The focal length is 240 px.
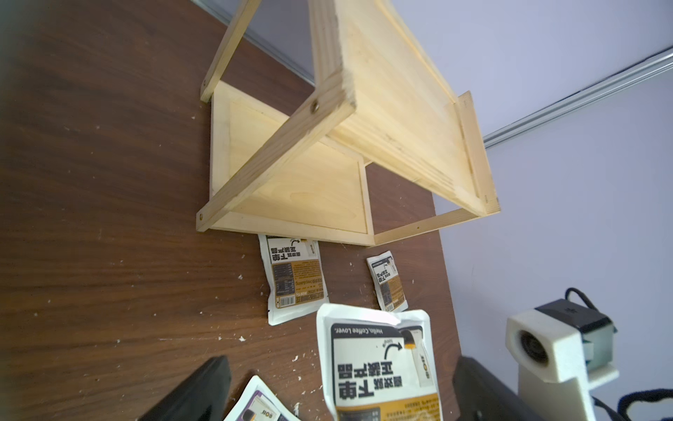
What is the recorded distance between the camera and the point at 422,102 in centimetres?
24.1

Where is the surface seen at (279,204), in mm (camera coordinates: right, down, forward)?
(-79, -28, 322)

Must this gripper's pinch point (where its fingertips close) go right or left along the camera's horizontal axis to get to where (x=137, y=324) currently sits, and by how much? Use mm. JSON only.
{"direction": "left", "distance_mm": 180}

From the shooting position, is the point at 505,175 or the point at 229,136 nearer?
the point at 229,136

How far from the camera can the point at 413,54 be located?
0.258m

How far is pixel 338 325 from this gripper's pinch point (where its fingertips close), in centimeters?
4.9

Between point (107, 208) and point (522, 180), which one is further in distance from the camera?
point (522, 180)

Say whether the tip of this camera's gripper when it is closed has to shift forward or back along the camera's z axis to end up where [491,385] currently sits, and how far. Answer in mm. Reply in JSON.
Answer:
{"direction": "back", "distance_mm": 29}

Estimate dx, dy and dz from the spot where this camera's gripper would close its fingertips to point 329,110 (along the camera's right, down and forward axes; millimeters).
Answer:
(-4, -104, 21)

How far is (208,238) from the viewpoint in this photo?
0.888ft

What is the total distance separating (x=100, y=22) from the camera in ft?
0.804

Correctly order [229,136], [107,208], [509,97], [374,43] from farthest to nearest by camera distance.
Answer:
1. [509,97]
2. [229,136]
3. [107,208]
4. [374,43]

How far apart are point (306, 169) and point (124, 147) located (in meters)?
0.214

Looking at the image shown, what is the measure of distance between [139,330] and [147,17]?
328 millimetres

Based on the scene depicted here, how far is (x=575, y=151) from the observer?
23.70 inches

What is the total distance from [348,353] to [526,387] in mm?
146

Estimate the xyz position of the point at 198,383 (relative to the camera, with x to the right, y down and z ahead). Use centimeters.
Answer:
(-4.7, 5.0, 8.0)

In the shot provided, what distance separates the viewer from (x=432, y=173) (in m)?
0.207

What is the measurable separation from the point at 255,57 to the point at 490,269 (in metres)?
0.752

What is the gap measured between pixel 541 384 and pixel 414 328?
0.094 m

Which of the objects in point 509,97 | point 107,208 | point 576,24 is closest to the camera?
point 107,208

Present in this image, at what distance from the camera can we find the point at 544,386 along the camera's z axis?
6.31 inches

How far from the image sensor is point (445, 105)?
30.8cm

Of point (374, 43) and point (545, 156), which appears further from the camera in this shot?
point (545, 156)

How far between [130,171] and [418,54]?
328mm

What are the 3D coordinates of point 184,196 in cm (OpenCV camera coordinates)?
(-17.0, -3.1, 26.2)

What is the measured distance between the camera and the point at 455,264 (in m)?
0.746
